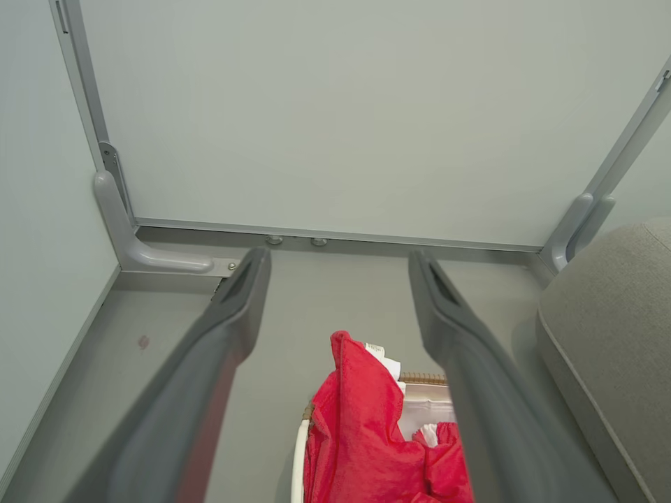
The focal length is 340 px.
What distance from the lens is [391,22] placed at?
49.7cm

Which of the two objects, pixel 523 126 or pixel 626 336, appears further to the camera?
pixel 523 126

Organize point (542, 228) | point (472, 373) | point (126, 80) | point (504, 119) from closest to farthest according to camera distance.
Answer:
1. point (472, 373)
2. point (126, 80)
3. point (504, 119)
4. point (542, 228)

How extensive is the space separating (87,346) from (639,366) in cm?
80.9

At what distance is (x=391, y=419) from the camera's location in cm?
37.1

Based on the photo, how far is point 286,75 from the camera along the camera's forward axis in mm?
532

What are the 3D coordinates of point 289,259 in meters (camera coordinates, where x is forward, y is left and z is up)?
(0.778, 0.105, -0.018)

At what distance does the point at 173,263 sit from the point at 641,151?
0.96m

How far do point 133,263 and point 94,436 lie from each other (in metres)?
0.27

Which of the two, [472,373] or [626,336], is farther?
[626,336]

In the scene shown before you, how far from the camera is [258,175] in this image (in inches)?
25.32

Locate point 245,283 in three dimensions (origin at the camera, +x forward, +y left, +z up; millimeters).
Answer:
(88, 23, -8)

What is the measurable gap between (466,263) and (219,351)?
87.8 cm

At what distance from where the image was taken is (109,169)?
1.952ft

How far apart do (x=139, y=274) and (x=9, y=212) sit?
367 mm

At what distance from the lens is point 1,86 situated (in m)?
0.29

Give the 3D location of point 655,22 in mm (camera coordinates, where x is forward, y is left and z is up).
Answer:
(529, -538, 385)

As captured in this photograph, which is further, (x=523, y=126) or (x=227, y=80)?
(x=523, y=126)

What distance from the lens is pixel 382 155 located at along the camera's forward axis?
25.34 inches

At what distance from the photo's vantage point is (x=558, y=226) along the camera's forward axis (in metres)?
0.80

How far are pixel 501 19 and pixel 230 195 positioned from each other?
55.3 centimetres

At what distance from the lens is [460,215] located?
75.8cm

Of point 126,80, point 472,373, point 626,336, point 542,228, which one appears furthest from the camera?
point 542,228
